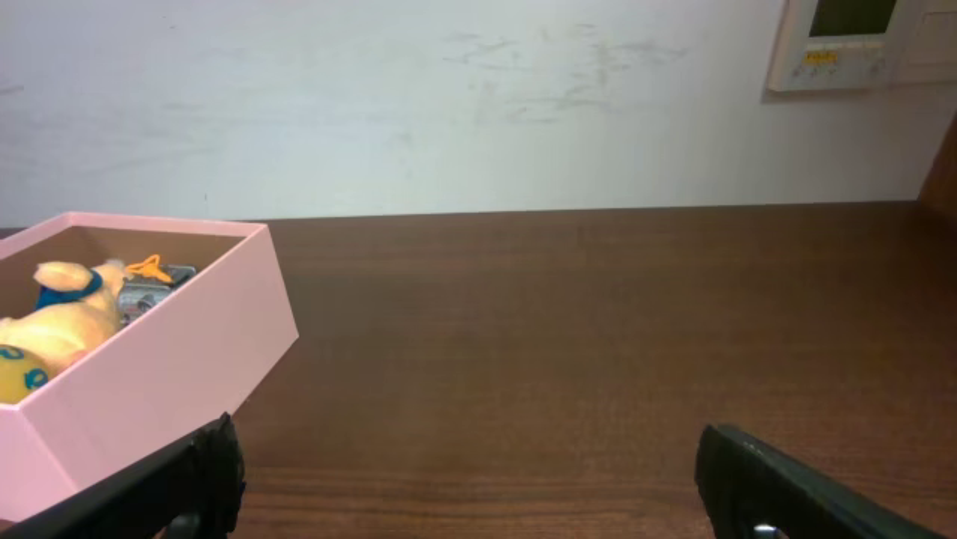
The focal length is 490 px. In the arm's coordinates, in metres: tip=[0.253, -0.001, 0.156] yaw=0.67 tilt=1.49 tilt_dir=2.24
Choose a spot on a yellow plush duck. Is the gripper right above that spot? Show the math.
Yellow plush duck: at (71, 324)
Where the gripper would land: below the image
Error right in the image ≈ -0.283 m
Error up in the image ≈ 0.202 m
Image right, in the arm's axes = (cos(yaw), sin(yaw)) = (cos(0.67), sin(0.67)) = (0.784, 0.621)
Image up, in the arm's axes = (-sin(yaw), cos(yaw)) = (-0.621, 0.784)
Move = error right · image right + error up · image up = -0.283 · (0.784, 0.621) + 0.202 · (-0.621, 0.784) = (-0.347, -0.017) m
Target = tip + move = (0.253, -0.001) + (-0.347, -0.017) = (-0.094, -0.018) m
Distance to move = √((-0.347)² + (-0.017)²) = 0.347 m
Lined up (within 0.02 m)? 0.347 ≥ 0.02, so no
